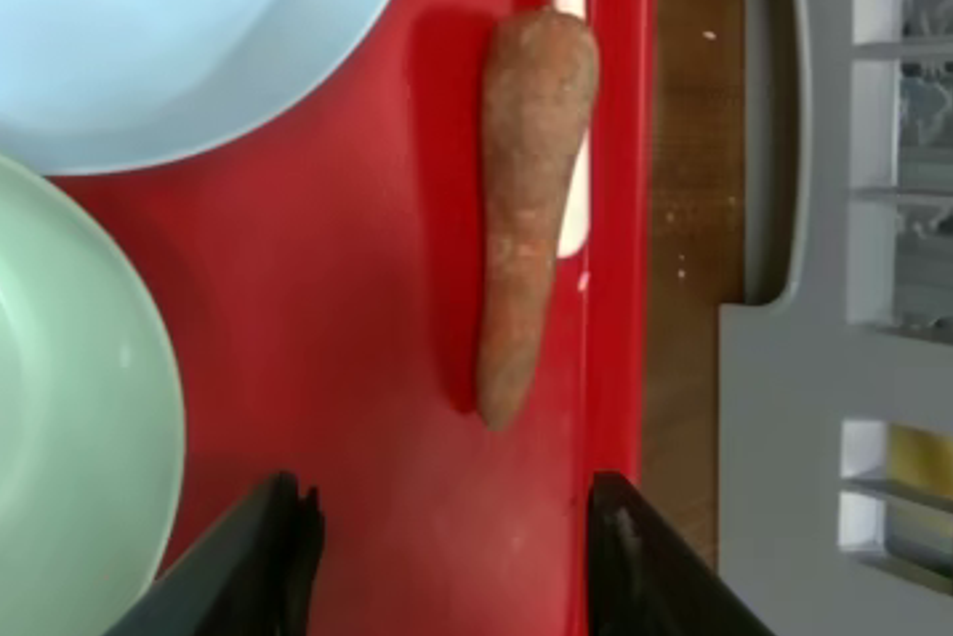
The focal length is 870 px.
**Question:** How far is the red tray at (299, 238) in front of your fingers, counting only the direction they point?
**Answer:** 13.2 cm along the approach axis.

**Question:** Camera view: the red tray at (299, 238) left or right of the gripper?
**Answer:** Should be left.

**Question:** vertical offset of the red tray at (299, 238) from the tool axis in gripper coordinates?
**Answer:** Shift 3.5 cm down.

